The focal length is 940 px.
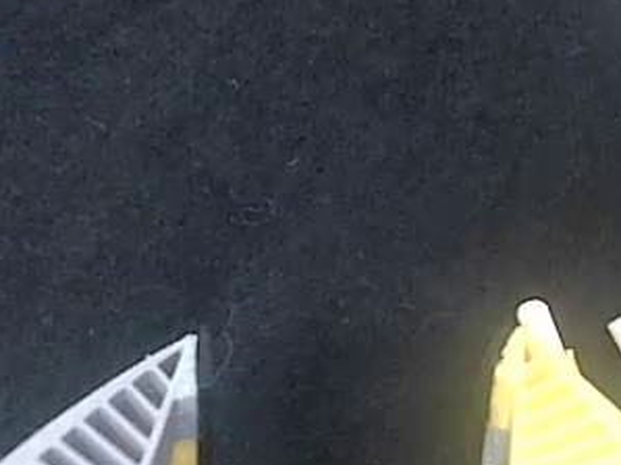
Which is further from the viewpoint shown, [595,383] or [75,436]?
[595,383]

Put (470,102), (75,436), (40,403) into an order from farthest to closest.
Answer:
(470,102) → (40,403) → (75,436)

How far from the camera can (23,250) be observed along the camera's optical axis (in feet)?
0.525

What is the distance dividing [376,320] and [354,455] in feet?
0.077

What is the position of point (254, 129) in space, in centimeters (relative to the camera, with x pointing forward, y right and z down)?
(17.0, -1.0, -1.9)

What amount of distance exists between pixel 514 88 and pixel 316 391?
0.225ft

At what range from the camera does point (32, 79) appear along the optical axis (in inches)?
6.57

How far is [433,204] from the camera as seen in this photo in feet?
0.564

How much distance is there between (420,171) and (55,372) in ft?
0.240

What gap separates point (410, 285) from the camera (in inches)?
6.61

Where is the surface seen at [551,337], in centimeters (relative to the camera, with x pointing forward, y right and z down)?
(16.7, 4.3, 1.9)

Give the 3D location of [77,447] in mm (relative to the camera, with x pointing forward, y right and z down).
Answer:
(108, -26, 24)

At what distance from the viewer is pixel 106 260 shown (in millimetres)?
161

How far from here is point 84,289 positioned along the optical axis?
16.0cm

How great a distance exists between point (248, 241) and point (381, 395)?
35 mm

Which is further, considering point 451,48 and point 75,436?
point 451,48

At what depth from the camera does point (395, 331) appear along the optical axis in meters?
0.165

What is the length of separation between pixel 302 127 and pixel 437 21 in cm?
3.4

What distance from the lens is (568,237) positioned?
0.571ft

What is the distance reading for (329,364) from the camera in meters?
0.163

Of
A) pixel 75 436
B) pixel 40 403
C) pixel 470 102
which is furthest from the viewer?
pixel 470 102

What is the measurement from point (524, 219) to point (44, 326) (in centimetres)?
8.7

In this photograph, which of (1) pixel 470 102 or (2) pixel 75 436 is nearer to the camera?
(2) pixel 75 436
